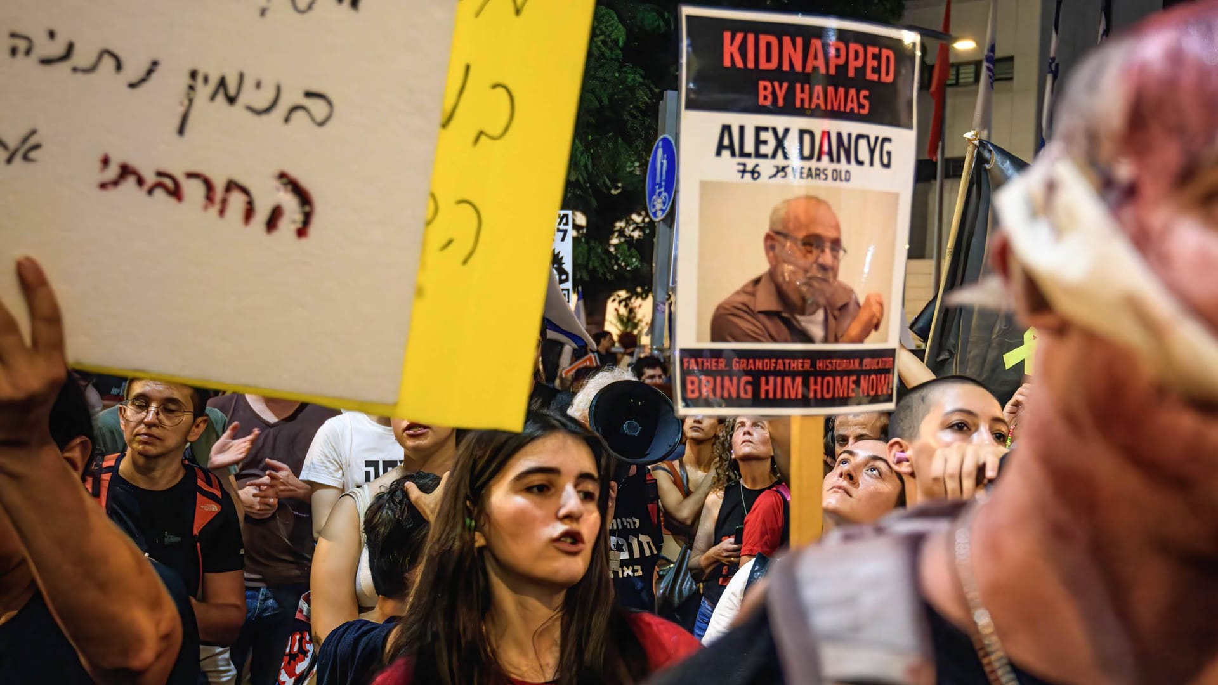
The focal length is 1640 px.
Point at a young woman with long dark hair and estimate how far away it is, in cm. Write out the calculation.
Pixel: (526, 572)
Edge pixels: (519, 684), (533, 413)
Span in the image = √((533 − 519)² + (684 − 413)²) = 271 px
Actual span ≈ 46.2 cm
Distance from the camera = focal length × actual span ÷ span in the image = 1640 × 46.2 ÷ 271 = 279.6 cm
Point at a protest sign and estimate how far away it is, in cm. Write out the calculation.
Pixel: (793, 212)
Edge pixels: (782, 413), (800, 18)
Span in the image = √((800 − 782)² + (413 − 18)²) = 395 px
Actual span ≈ 70.7 cm
Distance from the camera = focal length × actual span ÷ span in the image = 1640 × 70.7 ÷ 395 = 293.5 cm
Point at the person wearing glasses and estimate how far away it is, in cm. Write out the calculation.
Pixel: (177, 503)
Edge pixels: (130, 382), (228, 642)
Span in the image = √((228 − 130)² + (642 − 382)²) = 278 px
Actual span ≈ 67.8 cm
Distance from the camera = focal length × actual span ÷ span in the image = 1640 × 67.8 ÷ 278 = 400.0 cm
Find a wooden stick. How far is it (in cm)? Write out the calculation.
Pixel: (807, 478)
Edge pixels: (803, 545), (807, 416)
Span in the image = √((807 − 803)² + (545 − 416)²) = 129 px
Actual span ≈ 21.0 cm
Distance from the camera = focal length × actual span ÷ span in the image = 1640 × 21.0 ÷ 129 = 267.0 cm
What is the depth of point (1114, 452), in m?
1.541
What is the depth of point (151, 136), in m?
2.088
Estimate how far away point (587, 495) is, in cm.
286.7
